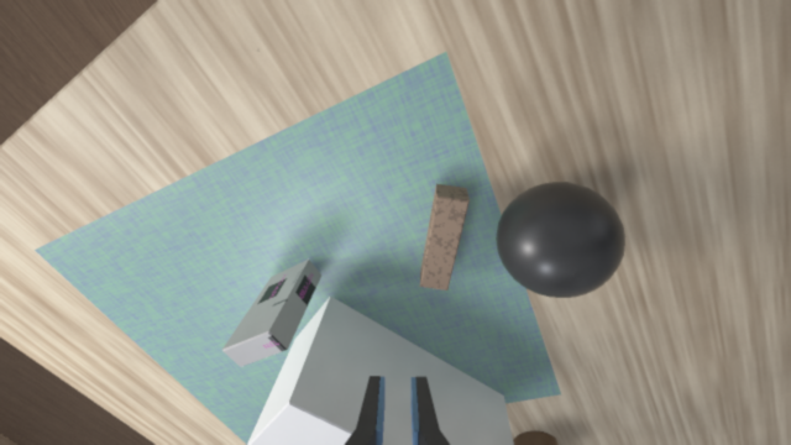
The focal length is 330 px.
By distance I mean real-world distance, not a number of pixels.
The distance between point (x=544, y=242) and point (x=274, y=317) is 0.138m.
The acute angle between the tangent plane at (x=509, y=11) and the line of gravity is 90°.
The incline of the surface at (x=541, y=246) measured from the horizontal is 38°.
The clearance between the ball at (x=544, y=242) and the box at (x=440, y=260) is 0.017m.
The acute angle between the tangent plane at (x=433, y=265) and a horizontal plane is 0°.
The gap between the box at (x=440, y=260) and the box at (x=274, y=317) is 0.067m.
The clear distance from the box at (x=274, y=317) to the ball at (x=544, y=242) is 0.115m.
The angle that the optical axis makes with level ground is 60°.
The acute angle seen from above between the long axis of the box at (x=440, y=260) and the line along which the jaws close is 84°.
